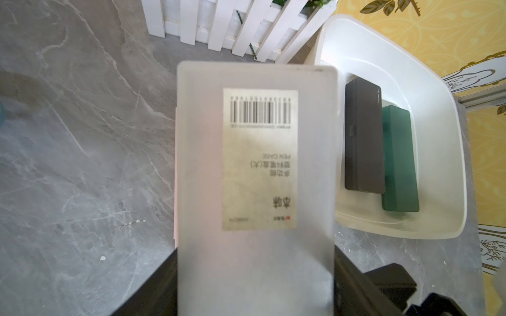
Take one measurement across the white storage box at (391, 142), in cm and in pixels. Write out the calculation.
True span: about 29.6 cm
Edge pixels: (370, 28), (409, 237)
Span in the image = sqrt((409 - 370)^2 + (237 - 28)^2) = 213 px
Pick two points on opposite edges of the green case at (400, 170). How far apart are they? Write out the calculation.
True span: about 19.3 cm
Edge pixels: (400, 108), (400, 211)
Span in the image = 211 - 108 = 103 px
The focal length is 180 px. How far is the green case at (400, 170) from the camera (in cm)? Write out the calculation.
Depth = focal length * true span / span in the image = 180 * 19.3 / 103 = 33.7 cm
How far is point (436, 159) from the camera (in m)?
0.367
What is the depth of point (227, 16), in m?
0.202
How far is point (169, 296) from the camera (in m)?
0.068
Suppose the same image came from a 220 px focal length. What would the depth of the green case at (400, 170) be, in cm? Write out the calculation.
Depth = focal length * true span / span in the image = 220 * 19.3 / 103 = 41.2 cm
